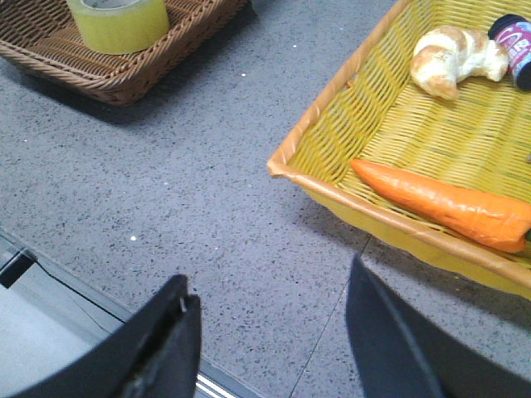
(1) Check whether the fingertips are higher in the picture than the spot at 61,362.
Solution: yes
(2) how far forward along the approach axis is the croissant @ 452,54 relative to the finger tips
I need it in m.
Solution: 0.342
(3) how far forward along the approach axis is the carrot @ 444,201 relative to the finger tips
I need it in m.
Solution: 0.191
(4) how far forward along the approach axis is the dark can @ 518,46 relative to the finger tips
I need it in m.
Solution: 0.353
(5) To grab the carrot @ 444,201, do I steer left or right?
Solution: right
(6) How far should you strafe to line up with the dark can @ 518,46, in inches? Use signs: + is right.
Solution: 10.2
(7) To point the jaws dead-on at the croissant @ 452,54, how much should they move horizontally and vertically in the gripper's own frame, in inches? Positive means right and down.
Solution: [7.3, -2.1]
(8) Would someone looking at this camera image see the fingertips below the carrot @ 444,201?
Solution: yes
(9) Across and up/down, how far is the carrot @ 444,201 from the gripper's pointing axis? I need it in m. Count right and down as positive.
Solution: [0.133, 0.047]
